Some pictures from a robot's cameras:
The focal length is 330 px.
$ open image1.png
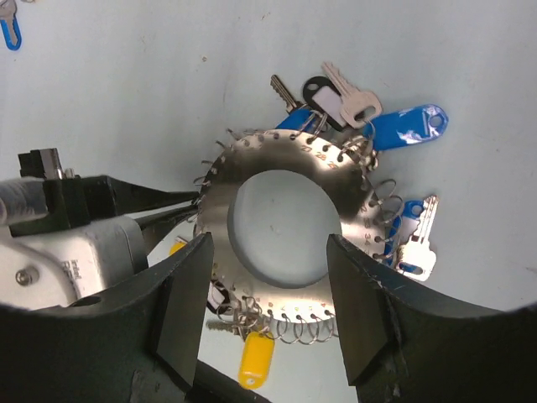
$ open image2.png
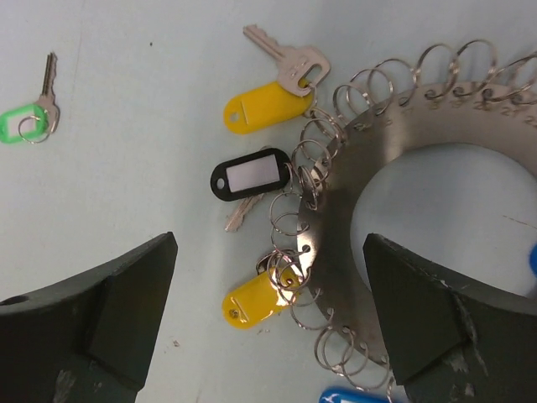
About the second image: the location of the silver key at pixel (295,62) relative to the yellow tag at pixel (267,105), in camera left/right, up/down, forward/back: 1.5 cm to the right, 2.1 cm up and 0.4 cm back
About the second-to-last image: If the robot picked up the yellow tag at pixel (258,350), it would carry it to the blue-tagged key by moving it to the right in the frame.
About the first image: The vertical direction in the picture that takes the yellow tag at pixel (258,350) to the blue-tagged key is up.
